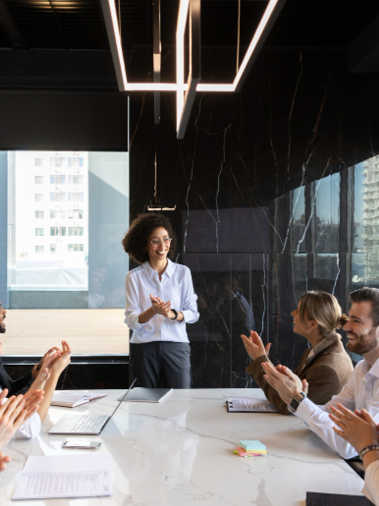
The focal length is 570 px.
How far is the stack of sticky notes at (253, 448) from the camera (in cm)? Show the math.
Edge pixels: (235, 449), (266, 447)
Physical size ≈ 10.4 cm
Size in the image = √((266 - 235)² + (449 - 447)²) = 31 px
Depth = focal length × physical size / size in the image = 570 × 10.4 / 31 = 191.2 cm
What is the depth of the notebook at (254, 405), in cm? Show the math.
Edge pixels: (226, 405), (274, 405)
Physical size ≈ 21.9 cm
Size in the image = 274 - 226 = 48 px
Depth = focal length × physical size / size in the image = 570 × 21.9 / 48 = 260.1 cm
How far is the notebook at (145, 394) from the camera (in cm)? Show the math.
Edge pixels: (125, 394), (169, 396)
Physical size ≈ 21.3 cm
Size in the image = √((169 - 125)² + (396 - 394)²) = 44 px
Depth = focal length × physical size / size in the image = 570 × 21.3 / 44 = 275.9 cm
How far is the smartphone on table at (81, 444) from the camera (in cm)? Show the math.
Edge pixels: (62, 443), (101, 444)
Physical size ≈ 13.9 cm
Size in the image = √((101 - 62)² + (444 - 443)²) = 39 px
Depth = focal length × physical size / size in the image = 570 × 13.9 / 39 = 203.2 cm
